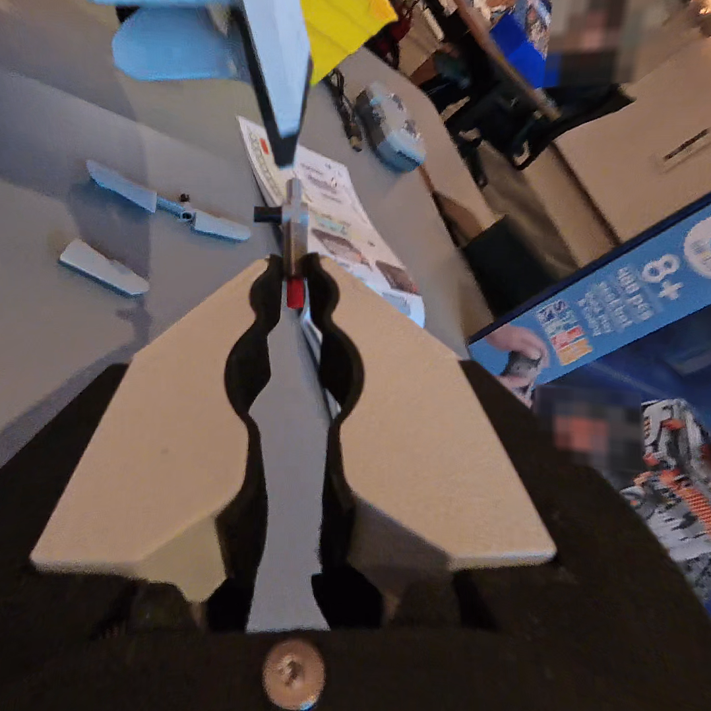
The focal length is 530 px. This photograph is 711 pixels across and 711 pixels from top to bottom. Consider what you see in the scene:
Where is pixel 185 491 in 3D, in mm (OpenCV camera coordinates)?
(-24, 18, 72)

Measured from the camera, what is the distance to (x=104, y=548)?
6.5 cm

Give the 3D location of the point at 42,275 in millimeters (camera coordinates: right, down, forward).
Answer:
(-131, -34, 205)

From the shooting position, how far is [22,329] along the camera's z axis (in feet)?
0.623

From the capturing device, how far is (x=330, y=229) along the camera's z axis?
37.6 cm

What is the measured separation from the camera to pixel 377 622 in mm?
244

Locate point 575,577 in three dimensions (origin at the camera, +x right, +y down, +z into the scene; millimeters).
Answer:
(25, 25, 68)

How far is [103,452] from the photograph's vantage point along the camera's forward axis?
7.6cm

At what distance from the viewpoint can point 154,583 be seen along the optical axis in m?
0.063

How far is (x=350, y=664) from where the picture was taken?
5.4cm

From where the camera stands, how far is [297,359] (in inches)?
11.87

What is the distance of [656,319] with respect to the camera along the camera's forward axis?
381 mm
